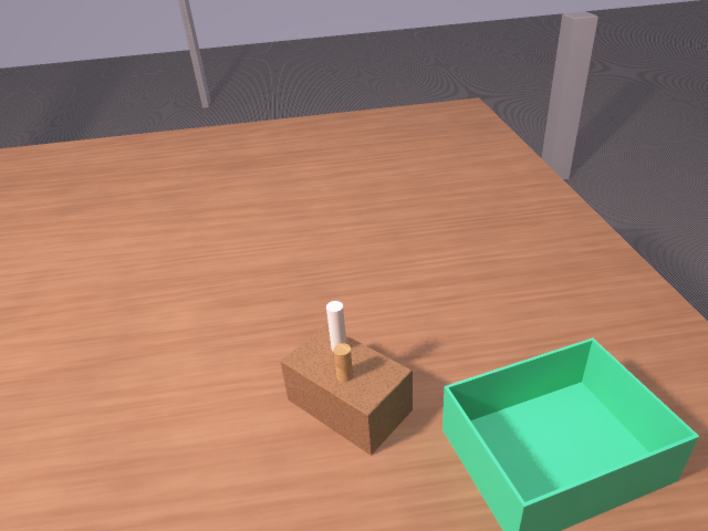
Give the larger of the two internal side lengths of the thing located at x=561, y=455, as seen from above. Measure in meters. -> About 0.10 m
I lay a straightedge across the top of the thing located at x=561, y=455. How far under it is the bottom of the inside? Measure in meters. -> About 0.04 m
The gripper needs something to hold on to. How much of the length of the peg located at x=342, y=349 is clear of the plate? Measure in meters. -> About 0.02 m
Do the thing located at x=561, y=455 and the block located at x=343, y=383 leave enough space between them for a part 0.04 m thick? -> No
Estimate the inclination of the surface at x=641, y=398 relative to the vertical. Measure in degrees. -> About 0°
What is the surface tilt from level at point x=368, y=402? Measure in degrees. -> About 0°
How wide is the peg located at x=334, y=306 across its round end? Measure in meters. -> About 0.01 m
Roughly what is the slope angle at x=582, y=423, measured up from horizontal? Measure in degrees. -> About 0°
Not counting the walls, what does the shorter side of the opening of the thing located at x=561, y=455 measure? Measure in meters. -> About 0.08 m
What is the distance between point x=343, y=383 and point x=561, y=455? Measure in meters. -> About 0.13 m
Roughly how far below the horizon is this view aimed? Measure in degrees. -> About 35°
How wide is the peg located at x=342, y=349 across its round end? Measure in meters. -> About 0.01 m
